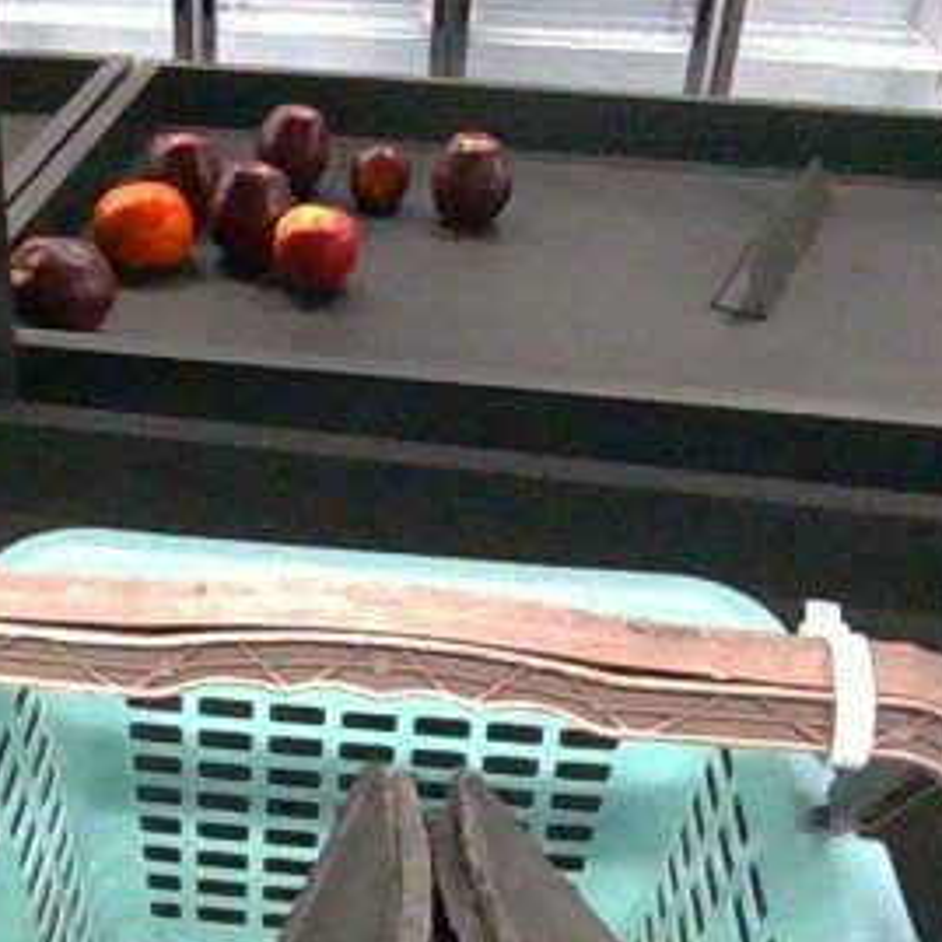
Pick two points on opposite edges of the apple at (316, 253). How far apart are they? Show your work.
Physical span ≈ 7.6 cm
Opposite edges: (316, 204), (316, 292)
Span in the image = 292 - 204 = 88 px
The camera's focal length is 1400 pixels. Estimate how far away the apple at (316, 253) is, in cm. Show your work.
Depth = focal length · physical span / span in the image = 1400 · 7.6 / 88 = 120.9 cm
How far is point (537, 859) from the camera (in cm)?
8.5
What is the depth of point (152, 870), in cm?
57.2
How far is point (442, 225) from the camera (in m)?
1.376
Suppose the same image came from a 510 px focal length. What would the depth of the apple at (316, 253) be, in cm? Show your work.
Depth = focal length · physical span / span in the image = 510 · 7.6 / 88 = 44.0 cm
